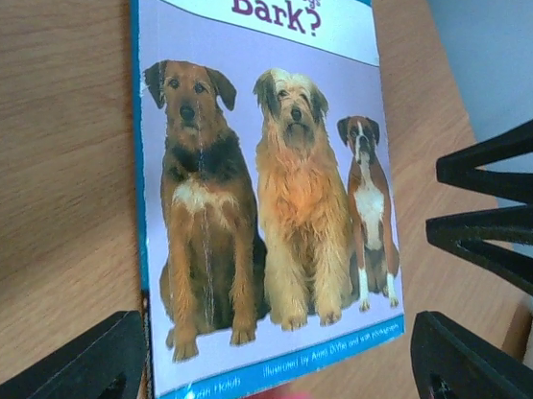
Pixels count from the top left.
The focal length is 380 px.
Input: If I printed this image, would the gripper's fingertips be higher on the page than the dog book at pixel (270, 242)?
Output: No.
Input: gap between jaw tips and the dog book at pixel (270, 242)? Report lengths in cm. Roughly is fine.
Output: Distance from the claw tips to the dog book at pixel (270, 242) is estimated at 8 cm.
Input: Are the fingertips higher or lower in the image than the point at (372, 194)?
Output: In the image, the fingertips appear lower than the point at (372, 194).
